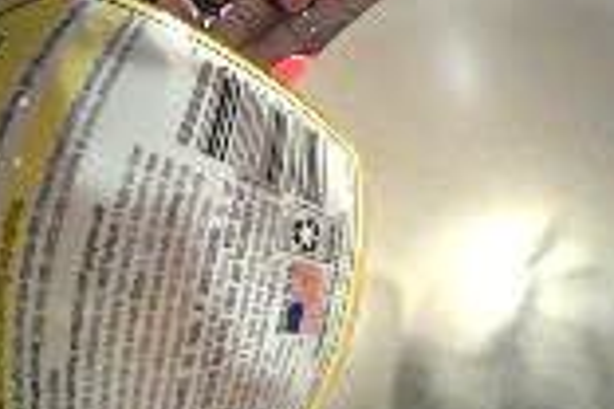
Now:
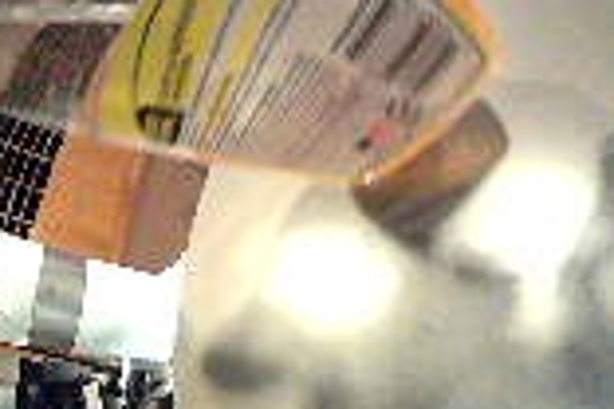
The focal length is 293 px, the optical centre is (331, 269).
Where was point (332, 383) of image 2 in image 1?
out of view
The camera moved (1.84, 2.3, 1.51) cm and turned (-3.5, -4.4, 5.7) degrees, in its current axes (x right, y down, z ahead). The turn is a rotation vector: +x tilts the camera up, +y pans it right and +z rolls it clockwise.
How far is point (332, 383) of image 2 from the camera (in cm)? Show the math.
Same point in image 1: out of view, so can't triangulate
Depth: about 11.9 cm
